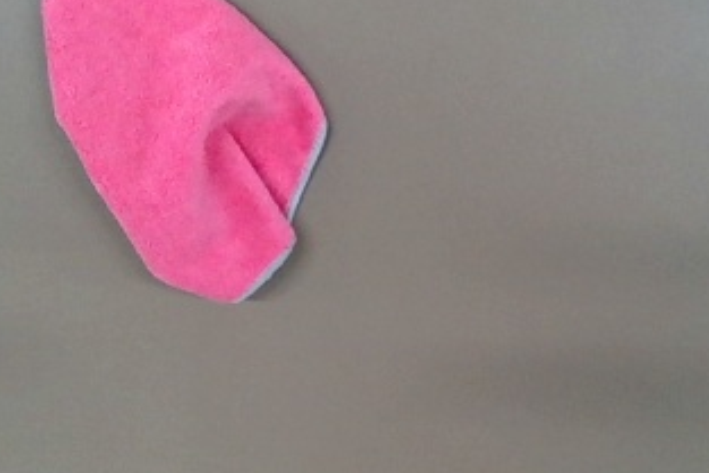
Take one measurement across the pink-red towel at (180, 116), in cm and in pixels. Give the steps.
Real span ≈ 14.1 cm
Edge pixels: (90, 176), (280, 52)
Span in pixels = √((280 - 90)² + (176 - 52)²) = 227 px
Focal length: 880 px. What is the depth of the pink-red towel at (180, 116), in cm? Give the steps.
Depth = focal length × real span / span in pixels = 880 × 14.1 / 227 = 54.7 cm
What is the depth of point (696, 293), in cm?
59.2
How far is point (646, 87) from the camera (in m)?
0.561
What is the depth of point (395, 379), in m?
0.601
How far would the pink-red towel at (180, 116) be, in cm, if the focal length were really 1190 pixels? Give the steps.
Depth = focal length × real span / span in pixels = 1190 × 14.1 / 227 = 73.9 cm
